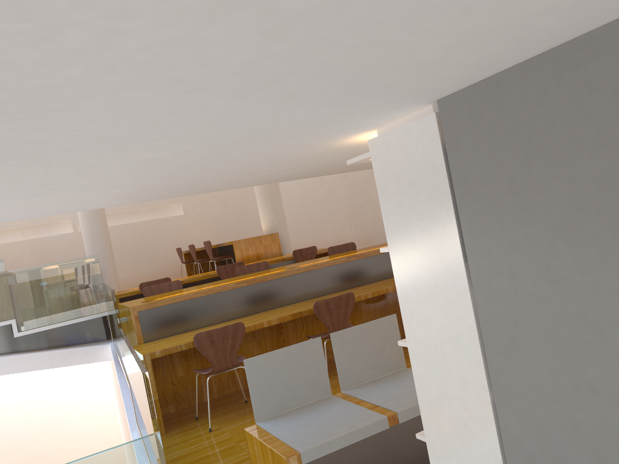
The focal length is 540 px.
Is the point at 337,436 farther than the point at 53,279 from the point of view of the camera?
No

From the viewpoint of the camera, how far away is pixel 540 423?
1362mm

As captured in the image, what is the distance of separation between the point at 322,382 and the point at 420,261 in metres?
1.48

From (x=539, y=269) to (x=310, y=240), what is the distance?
1014cm

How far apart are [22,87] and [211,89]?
0.31 m

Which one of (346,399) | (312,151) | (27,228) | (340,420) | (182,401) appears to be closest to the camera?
(312,151)

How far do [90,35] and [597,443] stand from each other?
1.30 m

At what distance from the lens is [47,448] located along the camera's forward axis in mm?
9962

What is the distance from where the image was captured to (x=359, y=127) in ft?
5.51

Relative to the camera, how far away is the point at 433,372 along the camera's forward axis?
171 cm

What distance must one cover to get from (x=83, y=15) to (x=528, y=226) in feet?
3.49

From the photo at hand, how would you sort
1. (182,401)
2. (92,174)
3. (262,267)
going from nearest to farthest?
(92,174), (182,401), (262,267)

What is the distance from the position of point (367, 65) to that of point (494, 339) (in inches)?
33.2

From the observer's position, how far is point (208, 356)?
12.5ft

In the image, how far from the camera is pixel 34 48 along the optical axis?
0.66 m

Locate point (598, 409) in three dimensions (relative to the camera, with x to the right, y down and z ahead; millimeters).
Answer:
(650, 400, 1207)

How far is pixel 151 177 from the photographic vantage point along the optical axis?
1889 mm

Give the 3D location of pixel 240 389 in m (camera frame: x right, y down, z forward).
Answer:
(-0.60, 1.37, 4.66)

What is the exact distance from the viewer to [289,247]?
29.6ft

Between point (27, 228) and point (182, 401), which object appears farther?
point (27, 228)

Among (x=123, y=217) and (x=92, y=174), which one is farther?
(x=123, y=217)

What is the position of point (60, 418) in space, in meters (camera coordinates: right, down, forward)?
(-4.69, 3.53, 10.10)

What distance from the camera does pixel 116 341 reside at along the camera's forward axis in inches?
221
